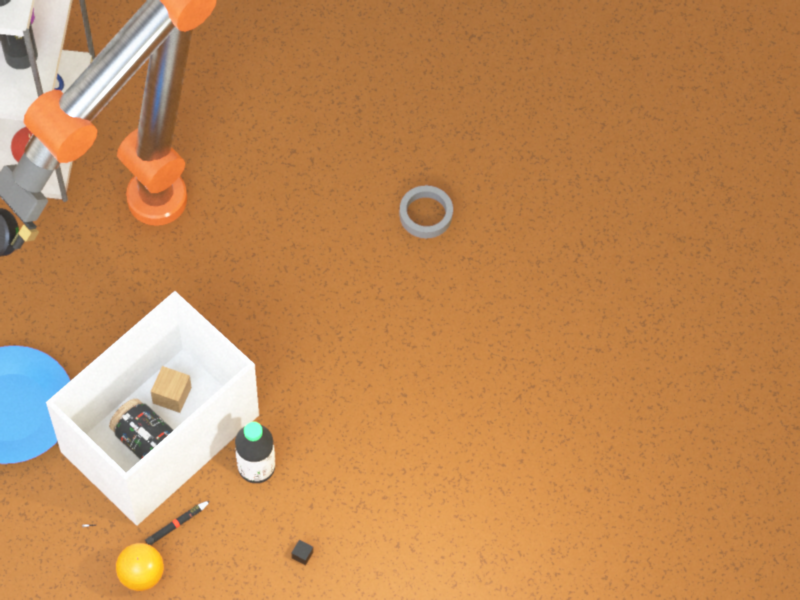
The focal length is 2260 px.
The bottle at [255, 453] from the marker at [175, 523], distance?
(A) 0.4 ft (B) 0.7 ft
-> B
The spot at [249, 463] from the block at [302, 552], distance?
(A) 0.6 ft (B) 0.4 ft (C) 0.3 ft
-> A
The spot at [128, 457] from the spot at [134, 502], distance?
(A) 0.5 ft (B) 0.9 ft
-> A
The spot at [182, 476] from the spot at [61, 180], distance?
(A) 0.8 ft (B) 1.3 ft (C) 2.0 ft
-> C
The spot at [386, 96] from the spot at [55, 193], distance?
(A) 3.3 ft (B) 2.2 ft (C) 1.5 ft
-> B
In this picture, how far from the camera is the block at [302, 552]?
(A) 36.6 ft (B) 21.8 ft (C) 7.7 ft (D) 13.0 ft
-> D
